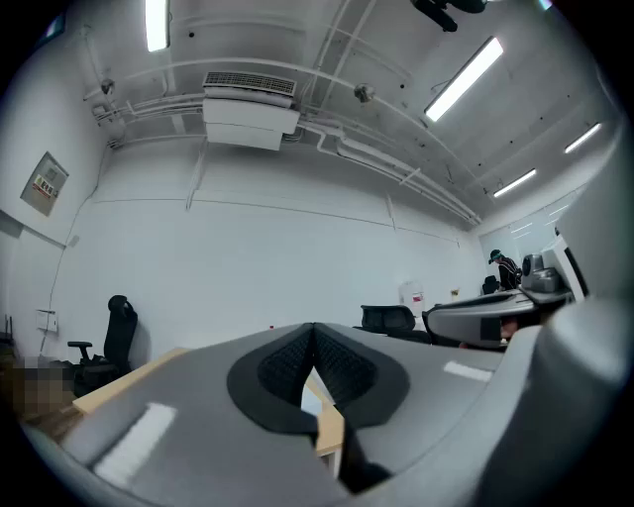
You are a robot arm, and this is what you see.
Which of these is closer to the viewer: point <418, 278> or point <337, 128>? point <337, 128>
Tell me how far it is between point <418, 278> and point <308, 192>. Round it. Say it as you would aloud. seven feet
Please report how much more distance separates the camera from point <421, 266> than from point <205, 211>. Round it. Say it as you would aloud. three feet
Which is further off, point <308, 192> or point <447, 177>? point <447, 177>
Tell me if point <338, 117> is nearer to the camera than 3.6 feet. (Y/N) N
